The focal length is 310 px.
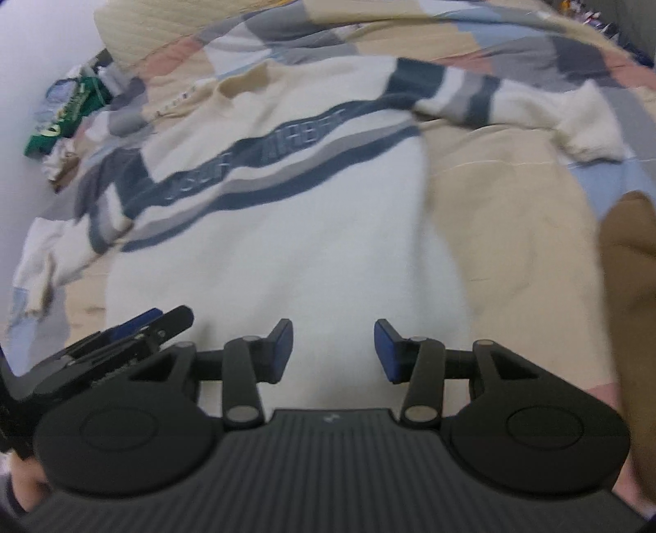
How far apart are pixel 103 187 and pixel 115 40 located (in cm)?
86.8

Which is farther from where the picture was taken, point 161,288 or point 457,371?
point 161,288

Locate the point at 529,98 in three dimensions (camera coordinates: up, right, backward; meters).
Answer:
(0.214, 0.269, -0.314)

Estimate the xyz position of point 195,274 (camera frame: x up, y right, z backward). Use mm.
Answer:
(-22, -152, -313)

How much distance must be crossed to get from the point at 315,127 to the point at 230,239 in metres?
0.22

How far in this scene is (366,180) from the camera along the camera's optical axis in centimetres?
30.4

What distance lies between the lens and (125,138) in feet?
2.29

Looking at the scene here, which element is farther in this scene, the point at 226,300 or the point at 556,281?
the point at 226,300

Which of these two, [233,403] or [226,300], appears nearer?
[233,403]

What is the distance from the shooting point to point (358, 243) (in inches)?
10.39

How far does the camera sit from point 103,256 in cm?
45.6

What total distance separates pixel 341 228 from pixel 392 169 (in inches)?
3.15

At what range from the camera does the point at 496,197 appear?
0.28 m

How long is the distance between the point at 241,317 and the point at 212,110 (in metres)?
0.48

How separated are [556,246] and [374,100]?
0.31 m

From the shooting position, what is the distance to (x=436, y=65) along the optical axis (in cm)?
43.2

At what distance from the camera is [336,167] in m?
0.34

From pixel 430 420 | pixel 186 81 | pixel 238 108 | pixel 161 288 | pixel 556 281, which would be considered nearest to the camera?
pixel 430 420

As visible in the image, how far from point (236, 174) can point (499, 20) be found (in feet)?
2.18

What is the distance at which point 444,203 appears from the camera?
29.2 centimetres

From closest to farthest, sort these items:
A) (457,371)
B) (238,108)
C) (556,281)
(457,371)
(556,281)
(238,108)

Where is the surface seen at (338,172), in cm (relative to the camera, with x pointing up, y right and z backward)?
(9.2, 0.5, -33.6)

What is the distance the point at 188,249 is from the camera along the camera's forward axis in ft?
1.10
